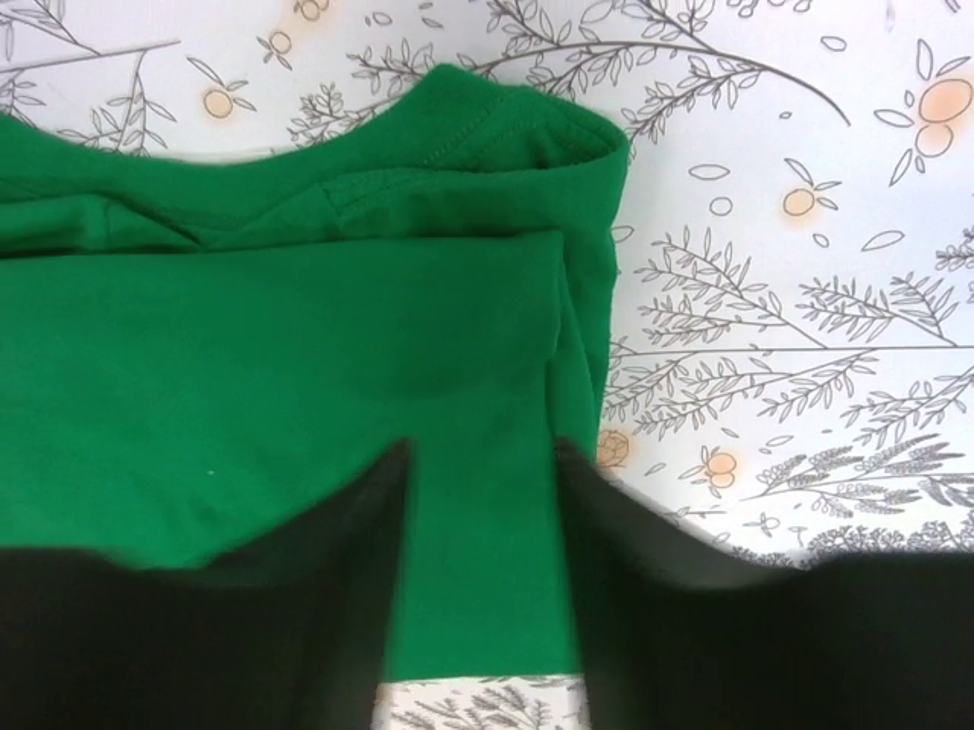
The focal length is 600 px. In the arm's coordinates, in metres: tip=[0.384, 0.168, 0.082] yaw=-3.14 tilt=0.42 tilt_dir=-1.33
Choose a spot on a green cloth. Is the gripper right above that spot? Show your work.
Green cloth: pixel (224, 333)
Spot straight below the gripper: (497, 377)
Error right in the picture ~ -0.084 m
Error up in the picture ~ 0.013 m
Picture right, in the arm's axes = (cos(yaw), sin(yaw)) = (cos(-3.14), sin(-3.14)) = (-1.000, -0.002)
Picture up, in the arm's axes = (-sin(yaw), cos(yaw)) = (0.002, -1.000)
Move = error right * picture right + error up * picture up = -0.084 * (-1.000, -0.002) + 0.013 * (0.002, -1.000) = (0.084, -0.013) m
Target = tip + move = (0.384, 0.168) + (0.084, -0.013) = (0.468, 0.155) m
Length of the move = sqrt(0.084**2 + (-0.013)**2) = 0.085 m
Lined up (within 0.02 m)? 0.085 >= 0.02, so no
